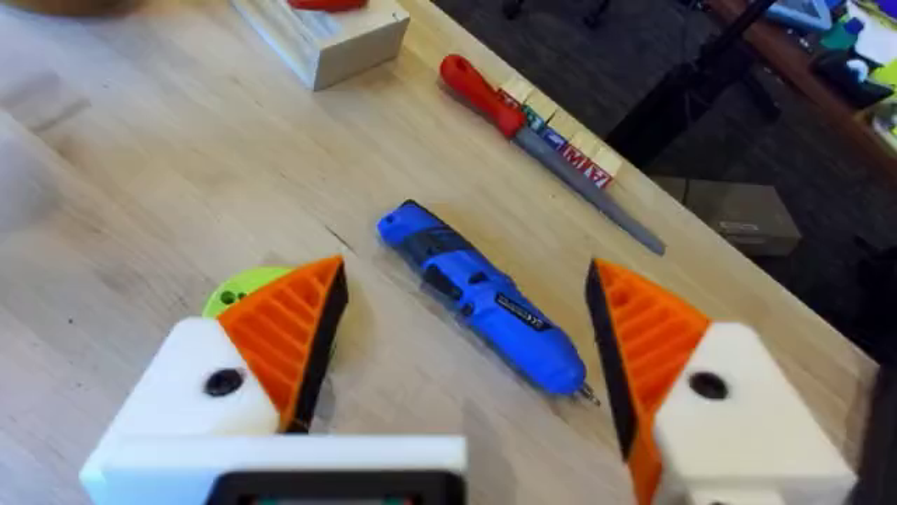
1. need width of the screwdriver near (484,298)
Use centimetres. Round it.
5 centimetres
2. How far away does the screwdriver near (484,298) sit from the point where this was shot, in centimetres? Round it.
40 centimetres
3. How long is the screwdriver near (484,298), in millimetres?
226 millimetres
